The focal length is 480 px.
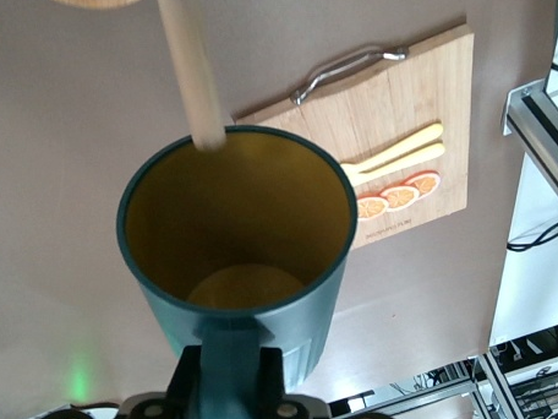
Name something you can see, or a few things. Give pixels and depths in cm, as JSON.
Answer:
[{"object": "cup", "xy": [233, 243], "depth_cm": 22.4}]

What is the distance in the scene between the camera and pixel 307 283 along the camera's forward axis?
0.228 m

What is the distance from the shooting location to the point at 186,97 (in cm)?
18.8

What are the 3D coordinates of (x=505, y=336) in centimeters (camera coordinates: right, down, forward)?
(69.9, 39.1, 147.9)

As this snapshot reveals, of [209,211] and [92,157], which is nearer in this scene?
[209,211]

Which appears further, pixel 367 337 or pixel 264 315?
pixel 367 337

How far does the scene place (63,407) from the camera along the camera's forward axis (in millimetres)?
1035

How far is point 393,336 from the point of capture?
47.19 inches

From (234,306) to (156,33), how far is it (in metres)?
0.262

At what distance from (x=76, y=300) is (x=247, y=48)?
0.473 m

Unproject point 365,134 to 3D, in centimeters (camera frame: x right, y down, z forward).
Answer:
(9.4, -8.2, 52.2)

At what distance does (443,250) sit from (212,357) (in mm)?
778

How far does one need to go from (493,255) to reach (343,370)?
1.976 ft

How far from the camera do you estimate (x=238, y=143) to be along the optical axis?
189mm

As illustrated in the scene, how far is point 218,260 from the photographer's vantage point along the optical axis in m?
0.230

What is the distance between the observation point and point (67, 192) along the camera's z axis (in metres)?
0.504

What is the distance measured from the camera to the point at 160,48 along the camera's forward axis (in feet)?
1.294

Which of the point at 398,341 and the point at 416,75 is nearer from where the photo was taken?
the point at 416,75
